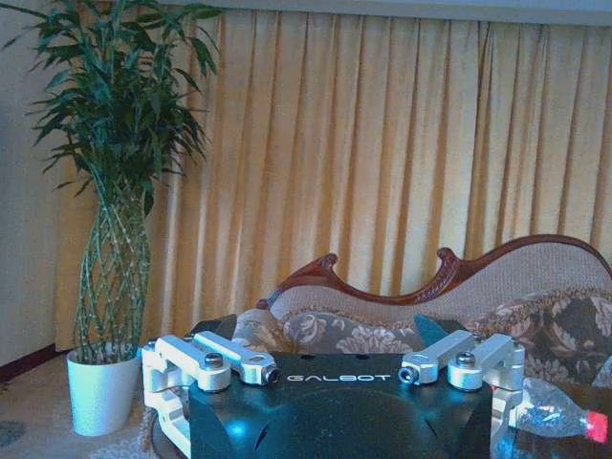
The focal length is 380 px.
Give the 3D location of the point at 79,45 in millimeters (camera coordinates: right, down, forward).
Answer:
(-956, -795, 1568)

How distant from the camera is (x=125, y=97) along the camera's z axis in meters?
1.653

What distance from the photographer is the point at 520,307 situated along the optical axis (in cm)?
157.1

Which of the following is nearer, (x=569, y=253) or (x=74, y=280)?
(x=569, y=253)

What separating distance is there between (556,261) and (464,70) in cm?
127.2

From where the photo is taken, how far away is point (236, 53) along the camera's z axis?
2.387 meters

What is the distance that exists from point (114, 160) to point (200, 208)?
30.61 inches

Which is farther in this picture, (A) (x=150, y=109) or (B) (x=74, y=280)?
(B) (x=74, y=280)

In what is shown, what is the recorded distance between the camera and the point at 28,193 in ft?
7.254

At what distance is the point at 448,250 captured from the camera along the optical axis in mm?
1830

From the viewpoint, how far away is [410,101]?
2.326 metres

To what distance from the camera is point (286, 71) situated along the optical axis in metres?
2.372

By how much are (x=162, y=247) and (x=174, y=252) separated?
92mm

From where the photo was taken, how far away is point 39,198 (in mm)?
2291

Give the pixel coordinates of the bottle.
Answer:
(559, 416)

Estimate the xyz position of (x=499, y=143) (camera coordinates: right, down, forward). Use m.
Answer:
(1.194, -0.563, 2.323)

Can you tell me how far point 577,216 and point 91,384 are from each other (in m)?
2.828
